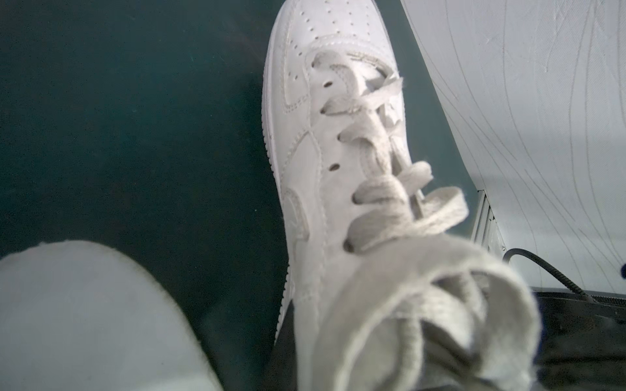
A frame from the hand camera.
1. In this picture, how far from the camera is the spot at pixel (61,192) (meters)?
0.094
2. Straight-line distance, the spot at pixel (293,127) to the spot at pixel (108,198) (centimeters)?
9.3
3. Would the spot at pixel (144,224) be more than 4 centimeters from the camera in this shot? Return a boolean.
true
